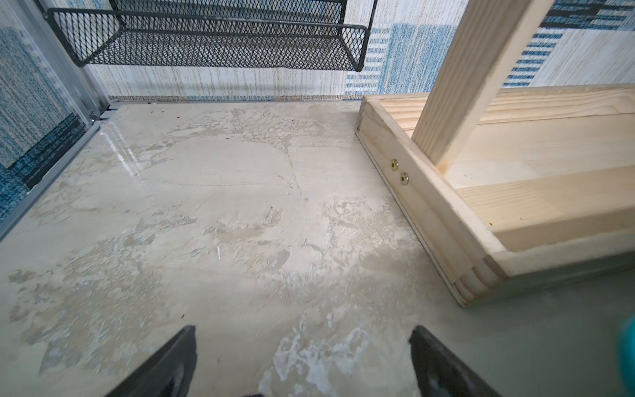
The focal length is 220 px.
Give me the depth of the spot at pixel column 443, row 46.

about 405 millimetres

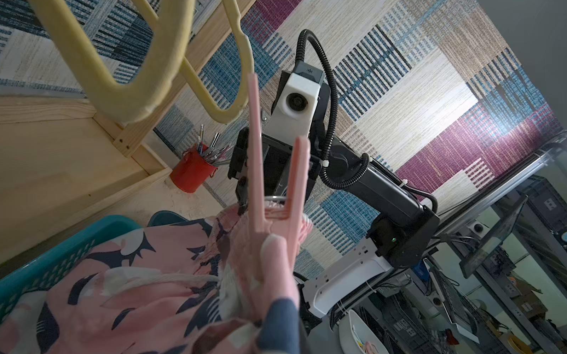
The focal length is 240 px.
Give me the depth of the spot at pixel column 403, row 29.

about 631 millimetres

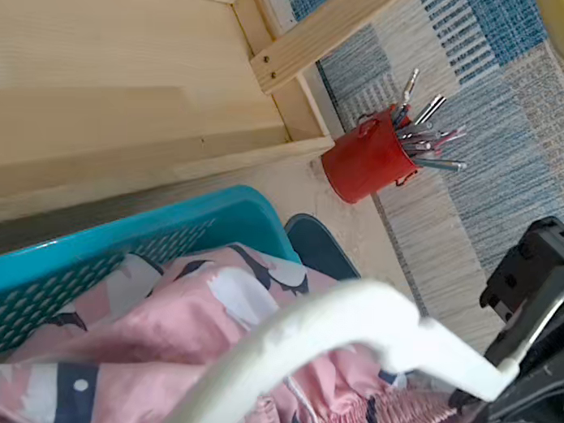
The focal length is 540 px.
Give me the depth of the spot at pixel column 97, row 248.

about 282 millimetres

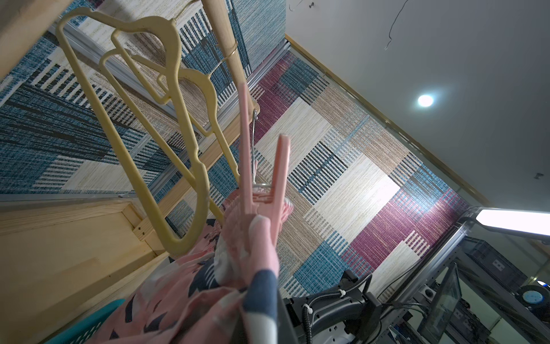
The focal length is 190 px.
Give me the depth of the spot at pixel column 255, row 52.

about 780 millimetres

